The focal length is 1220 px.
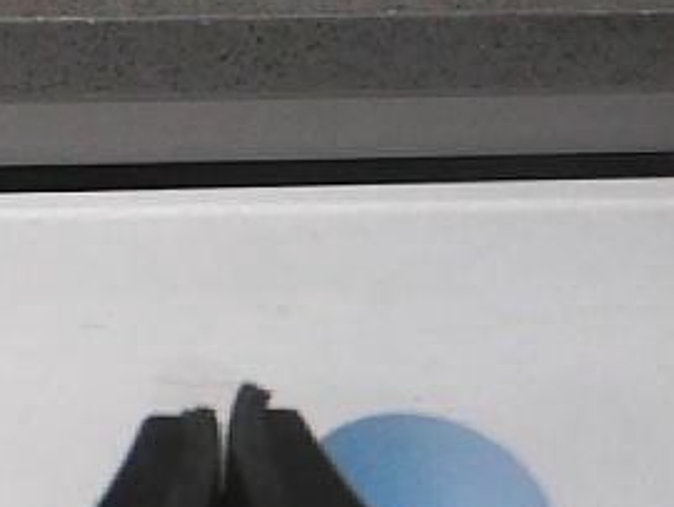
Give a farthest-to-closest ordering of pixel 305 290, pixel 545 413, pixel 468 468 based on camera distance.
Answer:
pixel 305 290
pixel 545 413
pixel 468 468

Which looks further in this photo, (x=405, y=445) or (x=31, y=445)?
(x=31, y=445)

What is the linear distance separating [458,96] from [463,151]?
34mm

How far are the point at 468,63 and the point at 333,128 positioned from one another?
0.069m

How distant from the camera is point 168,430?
11.8 cm

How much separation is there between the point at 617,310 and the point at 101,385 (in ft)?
0.722

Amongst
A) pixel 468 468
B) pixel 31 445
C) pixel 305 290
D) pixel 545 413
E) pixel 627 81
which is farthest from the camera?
pixel 627 81

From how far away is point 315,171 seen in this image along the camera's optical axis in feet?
1.916

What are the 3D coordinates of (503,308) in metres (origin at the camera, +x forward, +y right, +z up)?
(0.529, 0.070, -0.023)

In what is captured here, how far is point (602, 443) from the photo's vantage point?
477 mm

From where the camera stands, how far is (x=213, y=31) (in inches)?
20.27

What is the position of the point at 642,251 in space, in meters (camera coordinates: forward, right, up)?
(0.566, 0.136, 0.002)

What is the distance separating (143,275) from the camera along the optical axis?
52.4 centimetres

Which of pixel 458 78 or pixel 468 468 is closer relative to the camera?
pixel 468 468

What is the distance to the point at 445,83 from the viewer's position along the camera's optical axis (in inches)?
21.65

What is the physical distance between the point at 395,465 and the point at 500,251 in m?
0.194

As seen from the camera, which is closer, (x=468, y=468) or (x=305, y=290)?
(x=468, y=468)

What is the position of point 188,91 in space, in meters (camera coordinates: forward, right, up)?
(0.534, -0.065, 0.072)

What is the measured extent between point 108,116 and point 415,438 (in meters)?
0.241

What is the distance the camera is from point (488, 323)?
0.521m

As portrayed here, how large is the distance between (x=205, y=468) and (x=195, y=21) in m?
0.418

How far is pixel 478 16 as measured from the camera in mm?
529

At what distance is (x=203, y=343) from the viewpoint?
1.630 ft
